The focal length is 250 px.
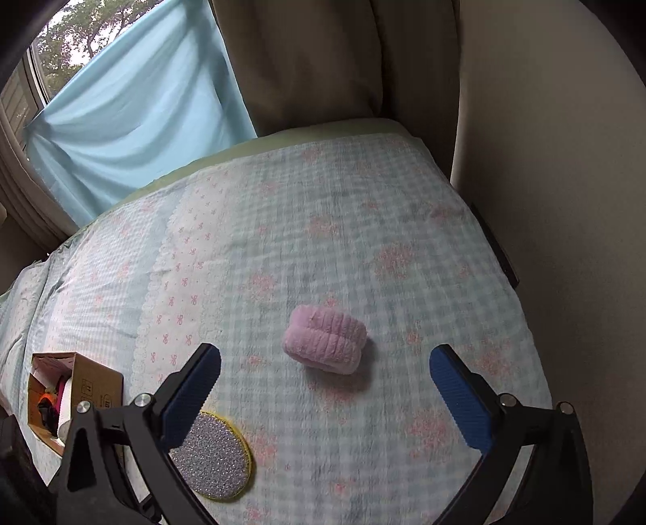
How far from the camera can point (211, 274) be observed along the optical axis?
1.126ft

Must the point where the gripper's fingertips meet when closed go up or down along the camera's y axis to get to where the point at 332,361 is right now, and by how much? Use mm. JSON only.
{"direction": "down", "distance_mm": 37}

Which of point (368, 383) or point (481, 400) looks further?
point (368, 383)

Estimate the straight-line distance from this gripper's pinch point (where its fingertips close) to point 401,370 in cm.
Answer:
13.0

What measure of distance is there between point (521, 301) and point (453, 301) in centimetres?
32.1

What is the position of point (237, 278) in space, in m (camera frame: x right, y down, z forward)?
(-0.120, 0.003, 0.329)

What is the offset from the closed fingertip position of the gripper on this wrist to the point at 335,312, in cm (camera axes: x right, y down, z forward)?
(0.9, -0.4, 9.0)

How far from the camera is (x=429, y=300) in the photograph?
0.252m

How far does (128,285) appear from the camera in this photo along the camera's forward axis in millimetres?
378

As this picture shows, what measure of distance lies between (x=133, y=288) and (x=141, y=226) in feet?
0.658

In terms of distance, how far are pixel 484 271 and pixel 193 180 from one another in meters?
0.620

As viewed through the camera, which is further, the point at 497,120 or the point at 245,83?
the point at 245,83

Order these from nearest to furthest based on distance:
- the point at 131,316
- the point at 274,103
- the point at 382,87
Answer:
1. the point at 131,316
2. the point at 382,87
3. the point at 274,103

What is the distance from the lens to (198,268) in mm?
354

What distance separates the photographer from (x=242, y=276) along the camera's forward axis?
1.082 ft

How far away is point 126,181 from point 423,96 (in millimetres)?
1206

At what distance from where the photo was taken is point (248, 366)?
0.256 meters

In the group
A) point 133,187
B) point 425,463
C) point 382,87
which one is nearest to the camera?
point 425,463

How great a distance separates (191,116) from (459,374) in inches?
39.51

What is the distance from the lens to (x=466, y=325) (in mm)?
226

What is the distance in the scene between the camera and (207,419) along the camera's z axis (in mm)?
217

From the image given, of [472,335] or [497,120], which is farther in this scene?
[497,120]

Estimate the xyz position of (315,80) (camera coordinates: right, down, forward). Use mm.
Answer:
(-22, -473, 461)

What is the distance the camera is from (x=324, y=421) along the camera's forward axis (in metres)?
0.209

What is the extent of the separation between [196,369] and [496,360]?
0.837 feet

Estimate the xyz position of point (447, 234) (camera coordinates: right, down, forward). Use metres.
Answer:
(0.161, -0.054, 0.293)

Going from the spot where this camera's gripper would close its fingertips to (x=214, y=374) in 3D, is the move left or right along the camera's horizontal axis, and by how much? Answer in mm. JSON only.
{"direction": "left", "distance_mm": 52}
